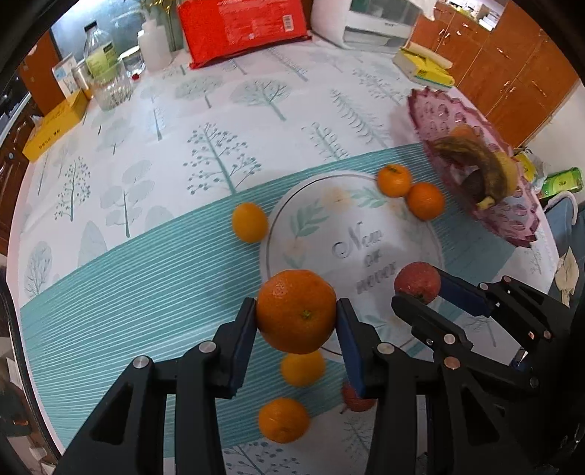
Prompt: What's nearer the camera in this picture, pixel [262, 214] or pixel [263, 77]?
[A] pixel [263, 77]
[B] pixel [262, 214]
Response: B

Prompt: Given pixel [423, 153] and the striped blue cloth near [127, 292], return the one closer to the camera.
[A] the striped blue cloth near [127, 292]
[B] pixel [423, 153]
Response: A

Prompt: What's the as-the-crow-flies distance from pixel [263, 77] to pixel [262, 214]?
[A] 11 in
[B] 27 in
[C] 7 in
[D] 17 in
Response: A

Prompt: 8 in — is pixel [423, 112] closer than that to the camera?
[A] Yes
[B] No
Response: B

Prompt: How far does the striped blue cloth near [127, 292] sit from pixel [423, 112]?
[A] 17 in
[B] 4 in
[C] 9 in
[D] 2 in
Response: A

